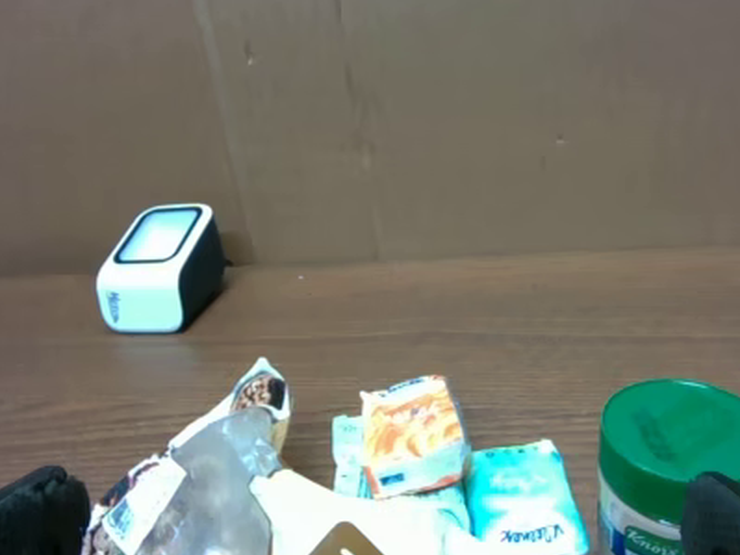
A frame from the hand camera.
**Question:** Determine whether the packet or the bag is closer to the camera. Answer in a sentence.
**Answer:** The nearer one is the bag.

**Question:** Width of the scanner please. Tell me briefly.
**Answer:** Best guess: 4.7 inches.

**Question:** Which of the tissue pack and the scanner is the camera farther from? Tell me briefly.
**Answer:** Looks like the scanner.

